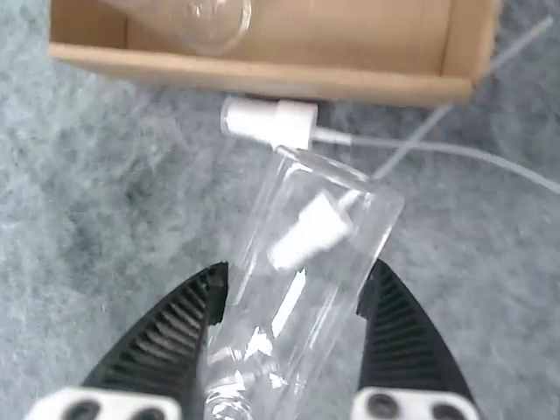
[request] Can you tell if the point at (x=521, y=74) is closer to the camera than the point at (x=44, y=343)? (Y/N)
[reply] Y.
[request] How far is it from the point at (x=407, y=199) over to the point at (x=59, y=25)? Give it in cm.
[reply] 16.6
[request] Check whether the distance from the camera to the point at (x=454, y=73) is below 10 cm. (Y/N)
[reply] N.
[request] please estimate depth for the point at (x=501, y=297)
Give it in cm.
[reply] 19.0
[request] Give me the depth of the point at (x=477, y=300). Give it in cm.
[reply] 19.2
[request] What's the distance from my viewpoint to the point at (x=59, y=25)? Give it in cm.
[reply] 15.5
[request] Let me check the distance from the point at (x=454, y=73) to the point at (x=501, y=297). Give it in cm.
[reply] 10.9
